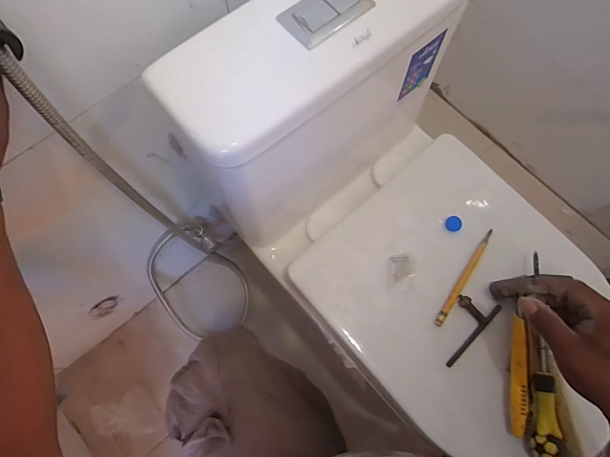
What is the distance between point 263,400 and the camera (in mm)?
558

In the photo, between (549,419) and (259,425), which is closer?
(549,419)

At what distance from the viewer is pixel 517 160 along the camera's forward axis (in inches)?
41.08

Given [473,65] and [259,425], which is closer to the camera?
[259,425]

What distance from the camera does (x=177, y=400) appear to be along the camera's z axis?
59.7cm

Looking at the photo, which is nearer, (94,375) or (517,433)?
(517,433)

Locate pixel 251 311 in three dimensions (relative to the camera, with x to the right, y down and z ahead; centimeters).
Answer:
(-13.0, 20.2, 91.8)

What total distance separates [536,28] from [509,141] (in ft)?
0.94

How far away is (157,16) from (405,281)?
0.41m

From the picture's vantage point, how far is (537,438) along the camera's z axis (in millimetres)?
432

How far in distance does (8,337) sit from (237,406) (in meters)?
0.33

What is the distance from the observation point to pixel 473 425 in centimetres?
45.6

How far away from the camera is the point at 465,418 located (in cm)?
45.9

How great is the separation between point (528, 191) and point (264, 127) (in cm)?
102.7

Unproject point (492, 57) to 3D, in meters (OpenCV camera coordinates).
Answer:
(0.476, -0.435, 0.950)

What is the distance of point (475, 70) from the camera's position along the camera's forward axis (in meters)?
1.00

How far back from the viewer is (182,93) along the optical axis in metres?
0.32

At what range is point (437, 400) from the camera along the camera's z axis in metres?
0.47

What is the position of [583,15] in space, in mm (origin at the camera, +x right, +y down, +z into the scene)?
(542, -415, 729)

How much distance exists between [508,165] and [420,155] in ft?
2.16

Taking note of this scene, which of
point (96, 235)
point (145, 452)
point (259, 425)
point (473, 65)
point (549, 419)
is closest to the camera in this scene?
point (549, 419)

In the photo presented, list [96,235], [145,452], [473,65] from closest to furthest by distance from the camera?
[96,235], [145,452], [473,65]

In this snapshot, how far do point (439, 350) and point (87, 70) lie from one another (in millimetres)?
504
